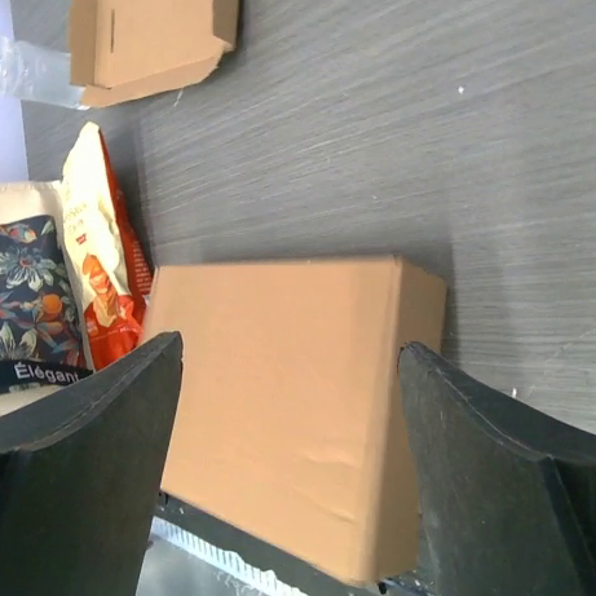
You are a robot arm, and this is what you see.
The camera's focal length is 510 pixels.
Is the box at pixel column 288, row 447 within a radius of 400 mm around the gripper fingertips? True or false?
Answer: true
